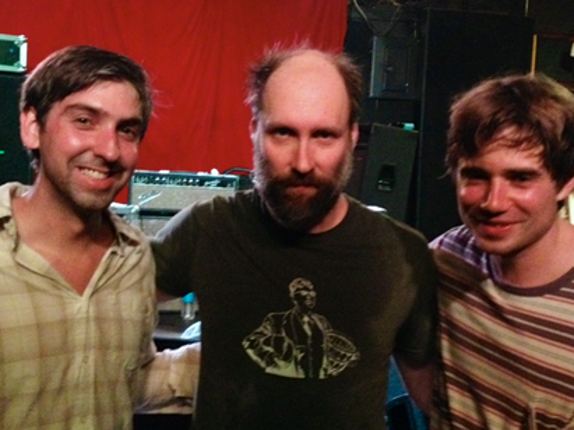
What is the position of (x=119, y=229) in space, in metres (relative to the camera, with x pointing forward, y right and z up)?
(1.46, -0.36, -0.03)

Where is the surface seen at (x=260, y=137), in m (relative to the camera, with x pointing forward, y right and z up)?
(1.46, -0.06, 0.17)

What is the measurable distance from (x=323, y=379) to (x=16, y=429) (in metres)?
0.60

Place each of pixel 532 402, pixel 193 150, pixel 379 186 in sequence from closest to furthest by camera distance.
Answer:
pixel 532 402 < pixel 379 186 < pixel 193 150

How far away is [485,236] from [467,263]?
162 mm

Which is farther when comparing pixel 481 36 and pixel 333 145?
pixel 481 36

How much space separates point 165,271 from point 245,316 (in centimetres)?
22

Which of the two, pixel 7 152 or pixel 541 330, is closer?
pixel 541 330

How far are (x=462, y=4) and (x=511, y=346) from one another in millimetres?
5030

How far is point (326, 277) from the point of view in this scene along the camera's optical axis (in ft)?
4.74

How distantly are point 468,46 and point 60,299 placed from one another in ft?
13.5

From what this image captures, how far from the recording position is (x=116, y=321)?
1367 millimetres

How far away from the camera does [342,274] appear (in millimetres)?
1452

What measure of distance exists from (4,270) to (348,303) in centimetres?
69

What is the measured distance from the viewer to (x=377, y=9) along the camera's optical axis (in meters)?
5.62

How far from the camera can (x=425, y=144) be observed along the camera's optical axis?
15.6 feet

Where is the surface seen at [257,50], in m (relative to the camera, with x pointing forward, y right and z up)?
(5.61, -0.24, 1.37)

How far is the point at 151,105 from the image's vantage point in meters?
1.46

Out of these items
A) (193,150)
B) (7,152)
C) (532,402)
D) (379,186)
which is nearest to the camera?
(532,402)

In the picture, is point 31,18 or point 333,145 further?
point 31,18

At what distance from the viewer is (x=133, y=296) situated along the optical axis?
142 cm

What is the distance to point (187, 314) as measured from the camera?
8.74 ft

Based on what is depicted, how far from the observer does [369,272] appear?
146cm
